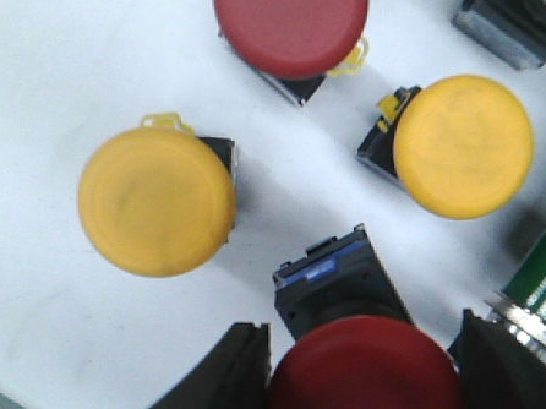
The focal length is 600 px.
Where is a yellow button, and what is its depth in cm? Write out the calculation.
Location: (463, 141)
Edges: (413, 197), (515, 95)
Span in the image = sqrt((515 - 413)**2 + (197 - 95)**2) = 144 px
Actual span ~ 3.8 cm
Depth = focal length * actual span / span in the image = 600 * 3.8 / 144 = 15.8 cm
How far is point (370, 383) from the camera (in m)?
0.114
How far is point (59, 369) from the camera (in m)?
0.227
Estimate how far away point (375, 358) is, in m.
0.114
